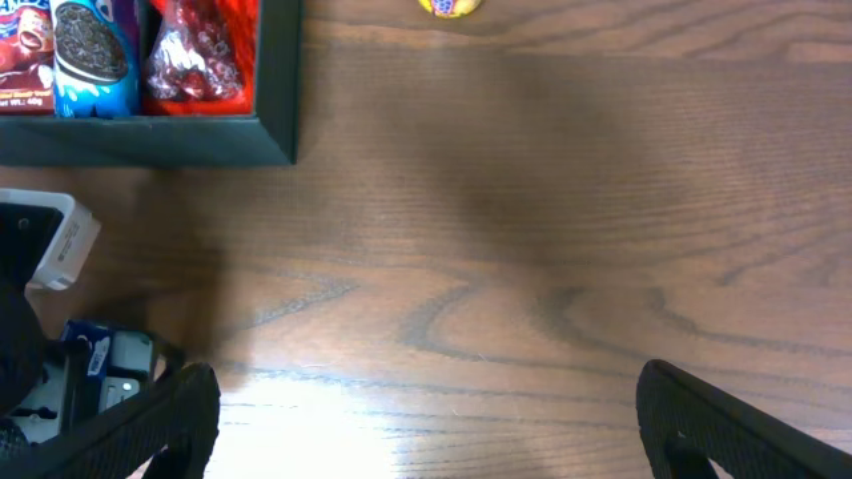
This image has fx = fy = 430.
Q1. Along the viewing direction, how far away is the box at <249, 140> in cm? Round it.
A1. 26 centimeters

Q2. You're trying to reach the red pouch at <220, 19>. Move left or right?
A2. left

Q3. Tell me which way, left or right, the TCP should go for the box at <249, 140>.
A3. left

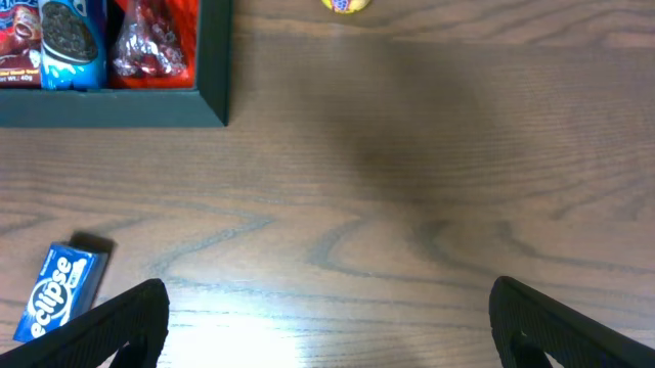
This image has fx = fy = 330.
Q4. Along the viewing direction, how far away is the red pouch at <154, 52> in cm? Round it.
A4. 27 centimeters

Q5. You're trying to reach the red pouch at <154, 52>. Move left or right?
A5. left

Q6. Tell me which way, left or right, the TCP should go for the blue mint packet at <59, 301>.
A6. left

